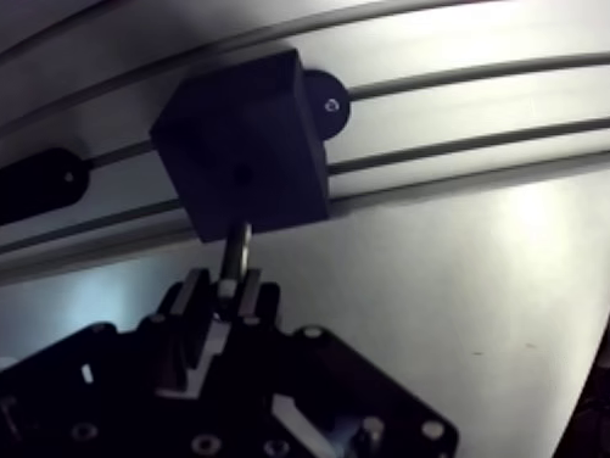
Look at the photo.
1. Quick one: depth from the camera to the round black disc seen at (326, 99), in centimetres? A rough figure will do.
27 centimetres
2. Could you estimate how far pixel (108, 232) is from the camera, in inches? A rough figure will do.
14 inches
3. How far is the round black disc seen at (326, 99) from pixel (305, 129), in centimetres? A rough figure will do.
6 centimetres
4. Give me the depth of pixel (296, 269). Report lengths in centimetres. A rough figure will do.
36 centimetres
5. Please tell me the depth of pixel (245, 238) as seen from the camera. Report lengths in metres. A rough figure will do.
0.19 metres
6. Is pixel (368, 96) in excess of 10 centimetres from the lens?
Yes
